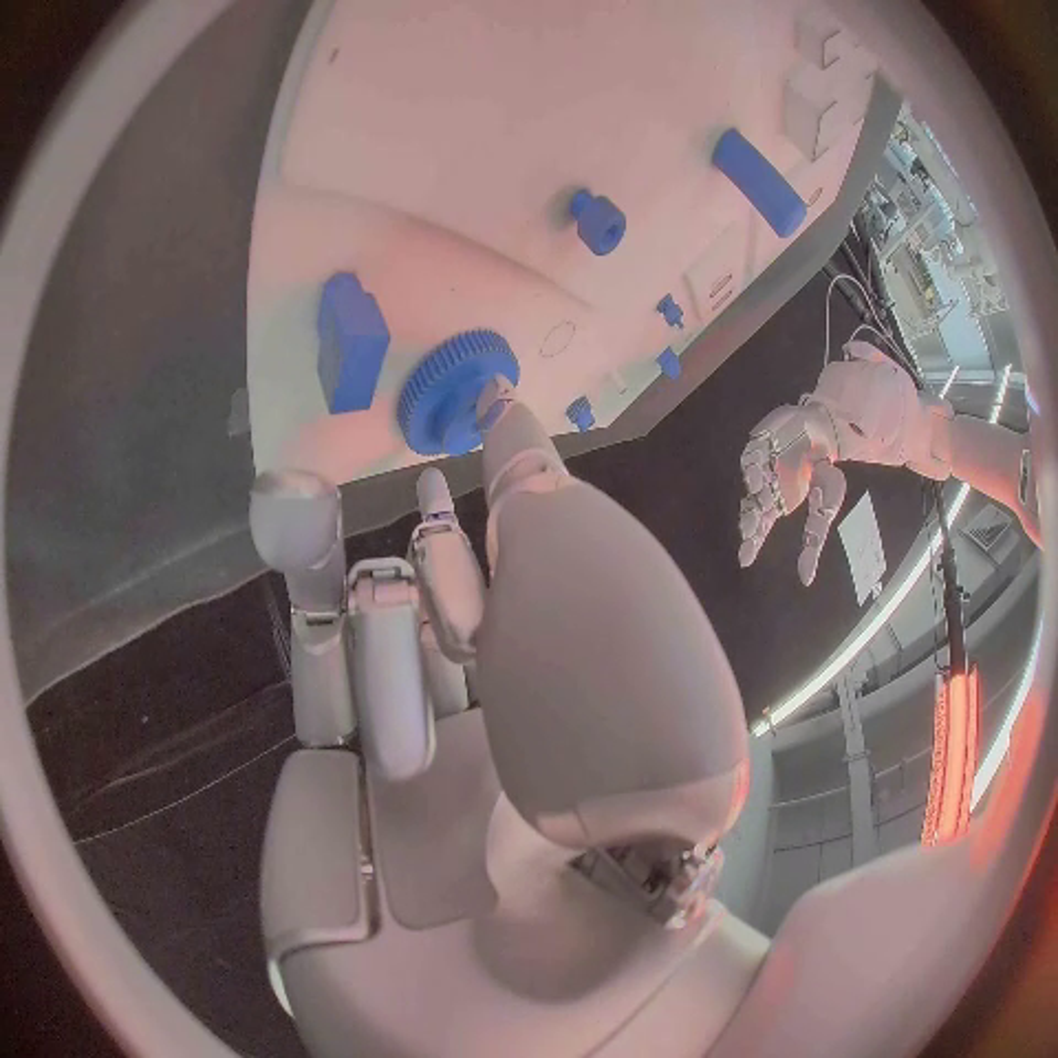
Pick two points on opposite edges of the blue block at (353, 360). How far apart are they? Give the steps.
True size ≈ 3.2 cm
Endpoints: (353, 274), (353, 411)
Apparent size = 411 - 274 = 137 px
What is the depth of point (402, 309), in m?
0.085
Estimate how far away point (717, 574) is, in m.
0.910
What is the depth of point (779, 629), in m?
0.847
